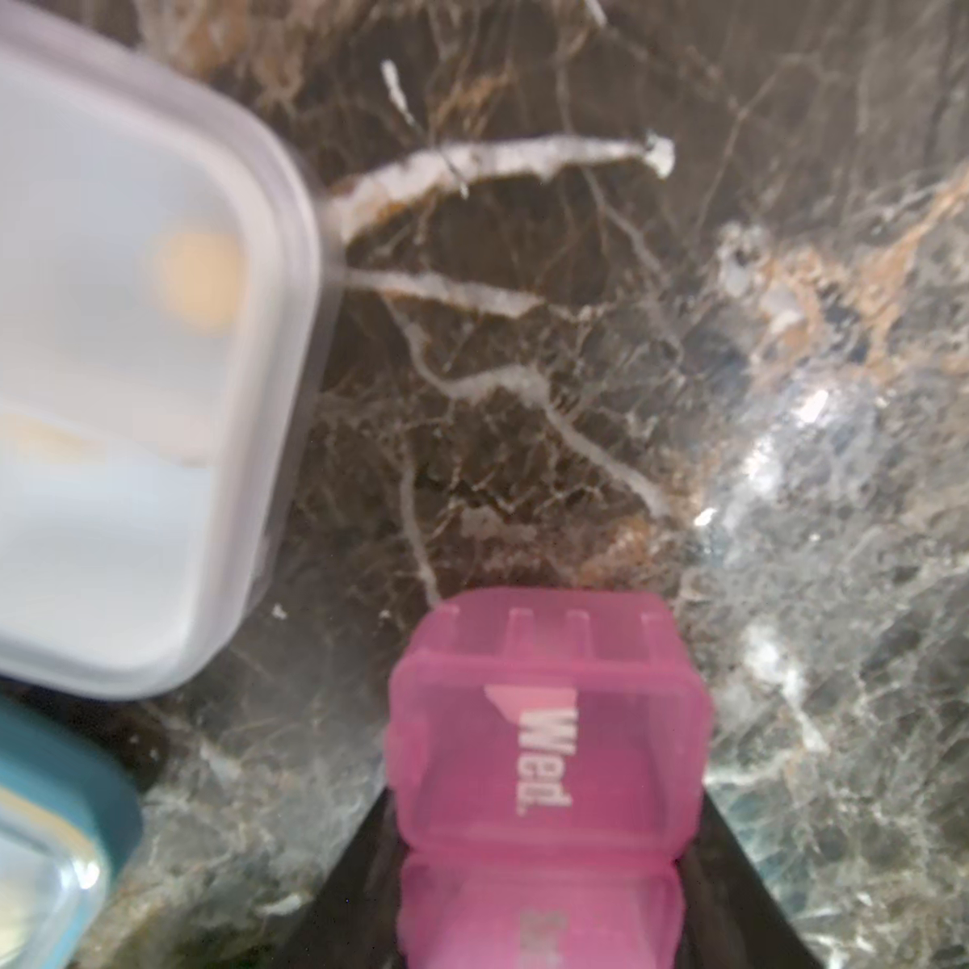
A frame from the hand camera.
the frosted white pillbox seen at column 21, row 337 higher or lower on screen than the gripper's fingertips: Higher.
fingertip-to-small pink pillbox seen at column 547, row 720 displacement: Left by 0.0 cm, up by 3.3 cm, back by 1.5 cm.
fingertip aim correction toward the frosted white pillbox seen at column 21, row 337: Left by 5.6 cm, up by 7.5 cm.
